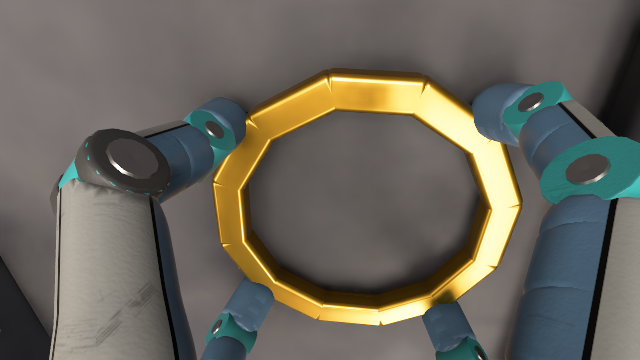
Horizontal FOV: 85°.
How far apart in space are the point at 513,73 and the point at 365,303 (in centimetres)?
9.7

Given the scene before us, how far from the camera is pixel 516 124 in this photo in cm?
7.8

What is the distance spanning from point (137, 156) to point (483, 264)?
11.3 cm

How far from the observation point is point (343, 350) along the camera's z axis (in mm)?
167

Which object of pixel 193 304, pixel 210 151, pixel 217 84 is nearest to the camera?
pixel 210 151

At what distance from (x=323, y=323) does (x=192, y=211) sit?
0.252 ft

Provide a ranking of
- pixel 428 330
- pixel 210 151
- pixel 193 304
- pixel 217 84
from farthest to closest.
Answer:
pixel 193 304, pixel 428 330, pixel 217 84, pixel 210 151

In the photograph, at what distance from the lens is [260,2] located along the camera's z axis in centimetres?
9.6

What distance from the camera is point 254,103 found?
0.361 feet

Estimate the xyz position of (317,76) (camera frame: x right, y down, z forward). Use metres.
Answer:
(-0.001, -0.029, 0.098)

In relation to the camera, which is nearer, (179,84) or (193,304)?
(179,84)

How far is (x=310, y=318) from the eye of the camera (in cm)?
15.8

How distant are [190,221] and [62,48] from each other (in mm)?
69

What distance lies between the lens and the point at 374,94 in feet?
0.32

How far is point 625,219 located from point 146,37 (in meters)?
0.12

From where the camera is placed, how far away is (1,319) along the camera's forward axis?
154mm

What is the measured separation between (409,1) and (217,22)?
0.05m

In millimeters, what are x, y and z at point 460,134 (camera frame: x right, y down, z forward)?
(40, -13, 100)

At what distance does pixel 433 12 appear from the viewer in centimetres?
9.4

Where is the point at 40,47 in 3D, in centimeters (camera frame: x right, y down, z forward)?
(-8.5, -4.0, 10.7)

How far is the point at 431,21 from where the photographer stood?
0.311 feet

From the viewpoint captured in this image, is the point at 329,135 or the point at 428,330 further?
the point at 428,330

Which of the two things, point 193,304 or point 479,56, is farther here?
point 193,304
